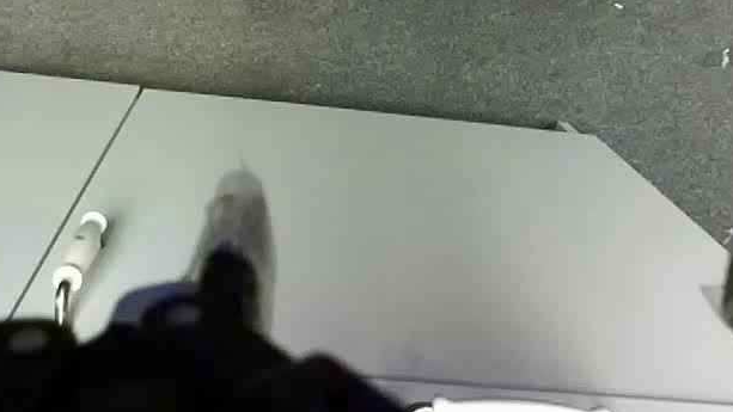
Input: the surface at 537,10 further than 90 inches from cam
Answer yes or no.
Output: No
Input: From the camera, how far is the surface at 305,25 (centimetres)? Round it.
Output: 108
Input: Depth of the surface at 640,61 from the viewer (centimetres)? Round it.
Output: 115
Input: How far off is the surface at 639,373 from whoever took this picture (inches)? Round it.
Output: 22
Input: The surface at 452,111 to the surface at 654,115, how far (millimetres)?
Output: 271
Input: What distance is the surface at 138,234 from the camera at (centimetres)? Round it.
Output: 63
